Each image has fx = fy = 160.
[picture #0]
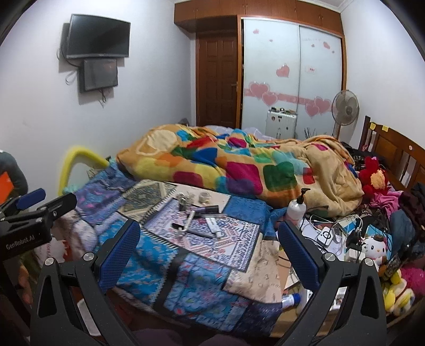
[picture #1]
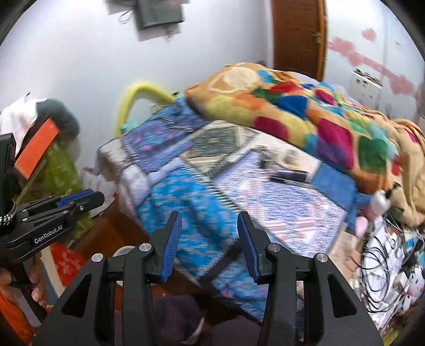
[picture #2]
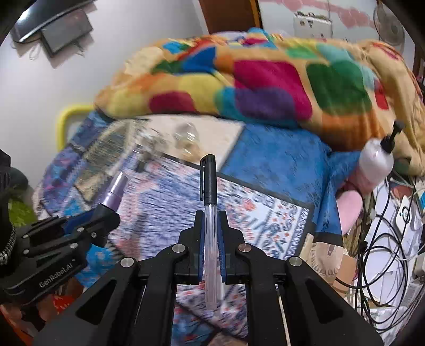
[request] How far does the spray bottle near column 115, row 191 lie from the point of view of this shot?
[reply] Roughly 15.8 cm.
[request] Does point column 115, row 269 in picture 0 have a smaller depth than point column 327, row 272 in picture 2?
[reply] Yes.
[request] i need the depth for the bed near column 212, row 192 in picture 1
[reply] Roughly 39.0 cm.
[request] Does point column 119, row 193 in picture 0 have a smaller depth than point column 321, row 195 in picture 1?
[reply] No.
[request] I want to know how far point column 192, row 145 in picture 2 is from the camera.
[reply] Roughly 27.0 cm.
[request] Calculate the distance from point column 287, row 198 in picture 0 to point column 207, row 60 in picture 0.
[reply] Roughly 284.9 cm.
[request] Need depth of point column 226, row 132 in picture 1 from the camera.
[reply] Roughly 54.5 cm.
